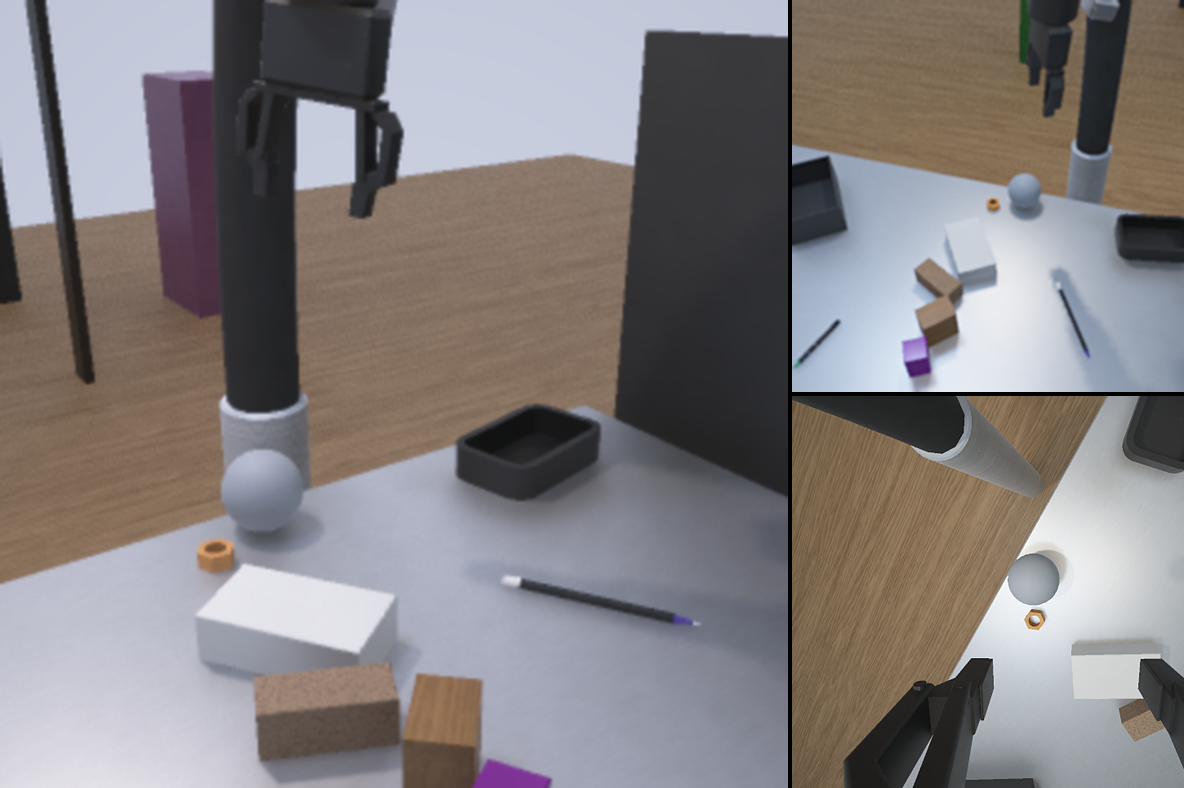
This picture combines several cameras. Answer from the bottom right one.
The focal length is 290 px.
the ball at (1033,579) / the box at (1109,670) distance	16.4 centimetres
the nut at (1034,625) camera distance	40.8 centimetres
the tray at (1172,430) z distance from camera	29.9 centimetres
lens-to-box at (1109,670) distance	36.1 centimetres
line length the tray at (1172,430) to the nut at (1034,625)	29.7 centimetres
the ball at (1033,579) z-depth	33.2 centimetres
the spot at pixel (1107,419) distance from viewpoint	32.2 centimetres
